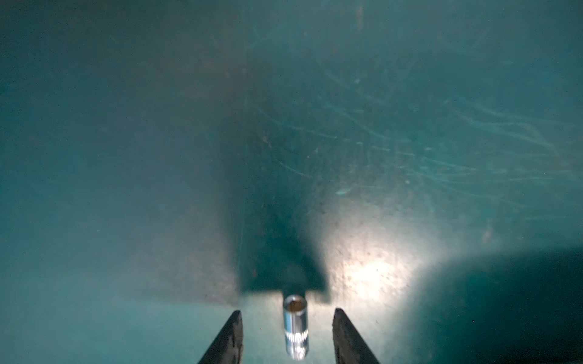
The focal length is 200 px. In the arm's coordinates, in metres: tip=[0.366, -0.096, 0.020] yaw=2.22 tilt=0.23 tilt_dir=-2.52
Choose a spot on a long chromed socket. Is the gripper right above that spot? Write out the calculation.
Long chromed socket: at (295, 328)
Where the gripper would land: (289, 302)
Error right in the image ≈ 0.003 m
Error up in the image ≈ -0.011 m
Image right, in the arm's axes = (cos(yaw), sin(yaw)) = (cos(2.22), sin(2.22)) = (-0.605, 0.797)
Image up, in the arm's axes = (-sin(yaw), cos(yaw)) = (-0.797, -0.605)
Move = error right × image right + error up × image up = 0.003 × (-0.605, 0.797) + (-0.011) × (-0.797, -0.605) = (0.007, 0.009) m
New position = tip + move = (0.366, -0.096) + (0.007, 0.009) = (0.373, -0.087) m
Distance to move = √(0.007² + 0.009²) = 0.011 m
Lined up (within 0.02 m)? 0.011 < 0.02, so yes
